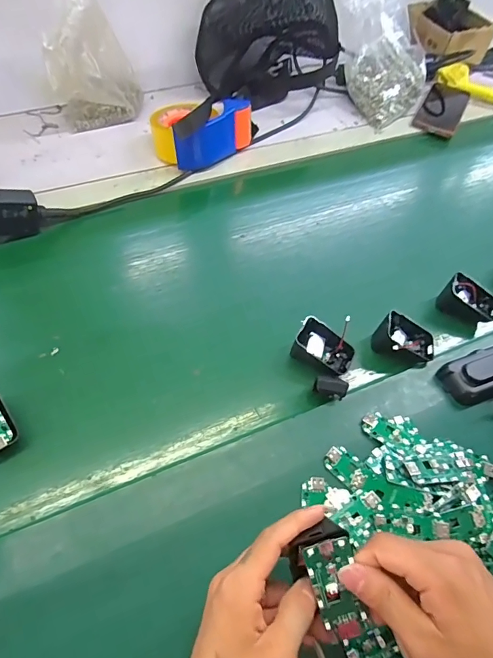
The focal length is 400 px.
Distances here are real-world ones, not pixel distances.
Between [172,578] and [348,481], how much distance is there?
0.187 m

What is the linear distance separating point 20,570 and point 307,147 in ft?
2.429

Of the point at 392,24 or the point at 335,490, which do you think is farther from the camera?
the point at 392,24

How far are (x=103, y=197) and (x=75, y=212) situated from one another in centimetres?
4.8

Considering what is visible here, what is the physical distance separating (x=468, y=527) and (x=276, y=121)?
0.704 m

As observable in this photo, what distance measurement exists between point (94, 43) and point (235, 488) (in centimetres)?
68.2

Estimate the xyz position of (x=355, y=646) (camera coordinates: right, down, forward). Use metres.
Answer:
(0.090, 0.262, 0.314)

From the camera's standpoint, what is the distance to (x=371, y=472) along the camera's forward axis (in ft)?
1.271

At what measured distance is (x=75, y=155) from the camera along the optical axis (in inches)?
26.03

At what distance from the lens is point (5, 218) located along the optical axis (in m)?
0.518

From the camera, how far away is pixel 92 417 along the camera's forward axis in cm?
65.1

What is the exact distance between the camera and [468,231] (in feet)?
2.427

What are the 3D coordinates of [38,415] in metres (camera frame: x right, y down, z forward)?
(-0.314, 0.131, 0.583)

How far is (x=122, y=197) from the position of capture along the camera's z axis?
0.609m

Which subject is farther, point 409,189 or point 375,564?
point 409,189

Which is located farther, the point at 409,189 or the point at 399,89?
the point at 399,89

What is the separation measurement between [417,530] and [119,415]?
1.630ft

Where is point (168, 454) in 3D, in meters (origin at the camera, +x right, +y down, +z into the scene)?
(-0.079, 0.127, 0.392)

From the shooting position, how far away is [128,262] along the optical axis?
2.309ft

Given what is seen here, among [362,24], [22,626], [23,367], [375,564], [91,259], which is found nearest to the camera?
[375,564]

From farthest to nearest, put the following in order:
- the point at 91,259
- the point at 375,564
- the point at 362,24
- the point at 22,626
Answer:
the point at 362,24, the point at 91,259, the point at 22,626, the point at 375,564

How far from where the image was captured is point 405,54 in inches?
31.15

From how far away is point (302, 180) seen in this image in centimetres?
76.8
